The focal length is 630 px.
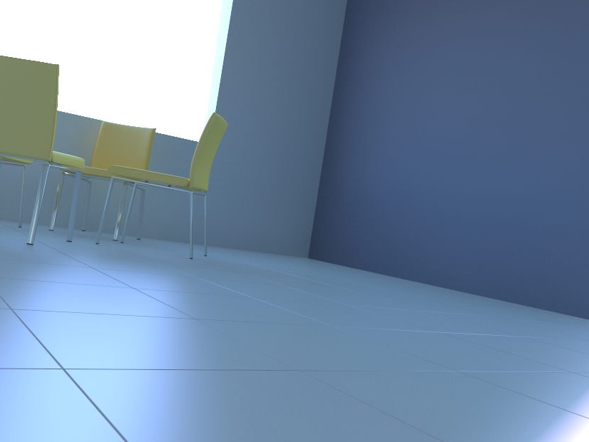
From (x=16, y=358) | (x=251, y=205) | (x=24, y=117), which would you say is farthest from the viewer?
(x=251, y=205)

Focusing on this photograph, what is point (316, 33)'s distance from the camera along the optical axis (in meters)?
4.86

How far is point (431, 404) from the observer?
34.9 inches

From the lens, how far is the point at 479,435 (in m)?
0.77

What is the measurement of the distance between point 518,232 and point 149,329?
2.69 meters

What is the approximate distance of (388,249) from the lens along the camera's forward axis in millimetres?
4212

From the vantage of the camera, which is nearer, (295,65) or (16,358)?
(16,358)

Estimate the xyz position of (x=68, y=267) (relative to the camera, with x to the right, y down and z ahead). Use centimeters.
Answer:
(-66, 14, 186)

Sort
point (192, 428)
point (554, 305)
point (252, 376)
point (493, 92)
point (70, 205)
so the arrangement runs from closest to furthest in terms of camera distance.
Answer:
point (192, 428)
point (252, 376)
point (554, 305)
point (493, 92)
point (70, 205)

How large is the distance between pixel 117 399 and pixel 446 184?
3.38 metres

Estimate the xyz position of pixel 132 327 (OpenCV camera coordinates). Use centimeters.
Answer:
(-28, 19, 111)

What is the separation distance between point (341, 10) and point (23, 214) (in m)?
2.83

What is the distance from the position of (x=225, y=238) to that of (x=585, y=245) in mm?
2435

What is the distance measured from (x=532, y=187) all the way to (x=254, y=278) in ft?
5.62

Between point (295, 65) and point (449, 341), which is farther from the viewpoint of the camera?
point (295, 65)

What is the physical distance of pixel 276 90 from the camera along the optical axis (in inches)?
185

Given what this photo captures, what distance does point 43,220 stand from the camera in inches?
153

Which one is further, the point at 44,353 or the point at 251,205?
the point at 251,205

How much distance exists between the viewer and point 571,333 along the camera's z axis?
218 centimetres

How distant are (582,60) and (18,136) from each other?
2.68m

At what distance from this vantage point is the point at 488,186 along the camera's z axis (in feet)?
11.7

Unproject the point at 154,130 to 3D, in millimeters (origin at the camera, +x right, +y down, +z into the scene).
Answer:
(-866, -558, 3897)

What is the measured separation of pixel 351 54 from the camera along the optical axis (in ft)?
15.9
